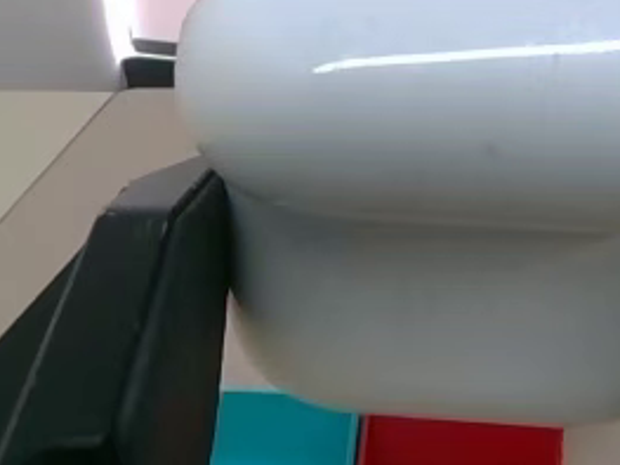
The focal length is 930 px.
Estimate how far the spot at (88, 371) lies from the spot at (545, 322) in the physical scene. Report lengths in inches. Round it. Around 2 in, point to point.
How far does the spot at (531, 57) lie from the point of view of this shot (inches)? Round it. Depth: 3 in.
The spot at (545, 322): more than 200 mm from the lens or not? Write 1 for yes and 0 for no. 0
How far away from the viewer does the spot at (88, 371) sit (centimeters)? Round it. Roughly 7 cm.
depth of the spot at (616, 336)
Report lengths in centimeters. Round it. The camera is 9 cm from the spot at (616, 336).
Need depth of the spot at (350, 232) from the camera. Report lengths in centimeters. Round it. It's 9 cm away.
